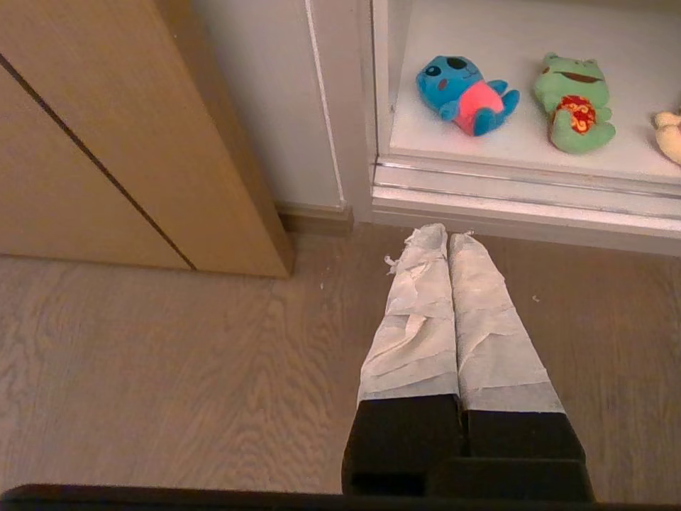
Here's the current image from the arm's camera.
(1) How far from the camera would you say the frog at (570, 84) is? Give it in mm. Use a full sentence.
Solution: The depth of the frog at (570, 84) is 793 mm.
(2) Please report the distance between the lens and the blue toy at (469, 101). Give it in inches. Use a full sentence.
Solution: The blue toy at (469, 101) appears at a camera distance of 30.7 in.
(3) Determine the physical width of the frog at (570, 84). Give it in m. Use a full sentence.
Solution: Measured across, the frog at (570, 84) comes to 0.114 m.
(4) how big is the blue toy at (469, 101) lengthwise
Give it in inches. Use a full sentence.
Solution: The physical length of the blue toy at (469, 101) comes to roughly 6.7 in.
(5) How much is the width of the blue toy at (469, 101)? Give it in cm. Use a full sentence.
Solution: From the image, the width of the blue toy at (469, 101) is estimated at 10.3 cm.
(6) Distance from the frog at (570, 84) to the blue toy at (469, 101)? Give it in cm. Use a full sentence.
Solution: The 3D distance between the blue toy at (469, 101) and the frog at (570, 84) comes to 18.1 cm.
